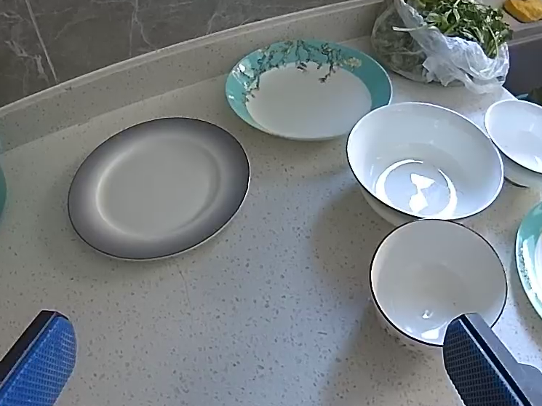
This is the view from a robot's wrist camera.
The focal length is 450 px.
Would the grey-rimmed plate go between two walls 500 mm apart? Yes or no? Yes.
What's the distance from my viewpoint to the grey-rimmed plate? Roughly 471 mm.
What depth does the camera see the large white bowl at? Roughly 470 mm.
